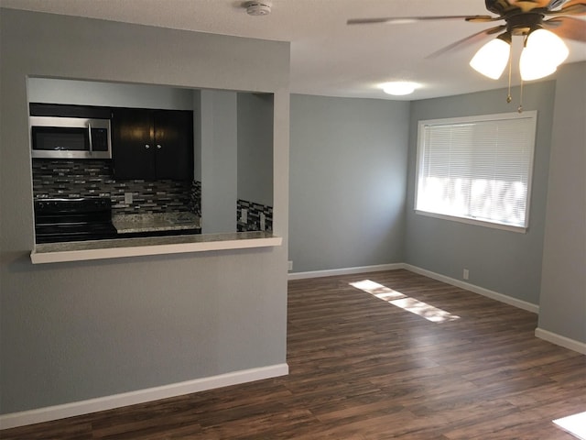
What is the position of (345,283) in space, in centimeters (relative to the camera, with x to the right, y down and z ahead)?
(67, 81, 618)

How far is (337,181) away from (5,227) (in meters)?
4.31

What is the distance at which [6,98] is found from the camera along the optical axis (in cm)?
266

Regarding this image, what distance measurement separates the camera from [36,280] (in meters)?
2.84

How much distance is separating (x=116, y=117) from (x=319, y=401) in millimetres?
3500

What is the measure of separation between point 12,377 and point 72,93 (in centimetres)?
303

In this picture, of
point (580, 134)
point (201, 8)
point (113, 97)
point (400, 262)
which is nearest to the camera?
point (201, 8)

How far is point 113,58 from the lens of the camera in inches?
113

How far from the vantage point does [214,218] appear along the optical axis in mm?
5227

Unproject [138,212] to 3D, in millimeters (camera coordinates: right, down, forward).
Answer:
(-1743, -88, 5504)

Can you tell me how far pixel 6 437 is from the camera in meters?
2.75

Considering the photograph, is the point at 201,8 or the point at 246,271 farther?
the point at 246,271

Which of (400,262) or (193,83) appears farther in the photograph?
(400,262)

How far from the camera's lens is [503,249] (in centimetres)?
541

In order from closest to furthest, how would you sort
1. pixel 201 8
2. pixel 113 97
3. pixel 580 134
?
pixel 201 8 < pixel 580 134 < pixel 113 97

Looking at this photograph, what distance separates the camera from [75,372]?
2986 mm

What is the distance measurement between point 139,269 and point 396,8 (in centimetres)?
214

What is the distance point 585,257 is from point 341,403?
2.38m

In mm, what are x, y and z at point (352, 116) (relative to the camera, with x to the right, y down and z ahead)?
(788, -1354, 6402)

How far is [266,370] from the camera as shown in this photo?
3.55m

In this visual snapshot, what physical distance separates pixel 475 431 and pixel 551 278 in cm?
196

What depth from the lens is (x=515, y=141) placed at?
17.1ft

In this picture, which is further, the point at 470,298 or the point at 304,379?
the point at 470,298
